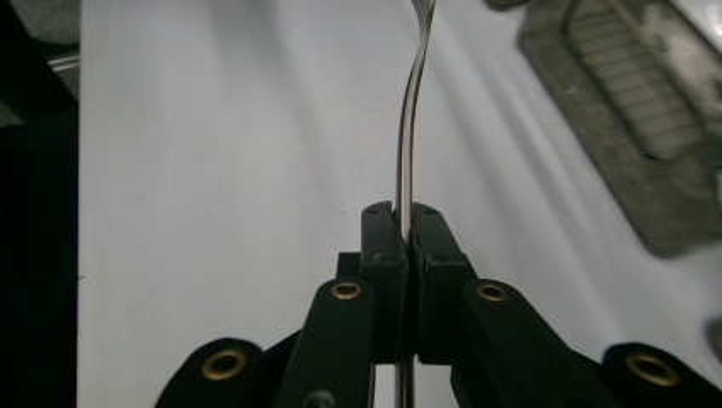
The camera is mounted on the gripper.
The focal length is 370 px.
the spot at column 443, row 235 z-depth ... 84 millimetres
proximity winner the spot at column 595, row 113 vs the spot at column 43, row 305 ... the spot at column 595, row 113
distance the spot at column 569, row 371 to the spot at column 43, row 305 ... 277 millimetres
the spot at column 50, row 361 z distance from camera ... 211 millimetres
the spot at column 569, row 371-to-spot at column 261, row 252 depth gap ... 126 millimetres
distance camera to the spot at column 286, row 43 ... 229 millimetres
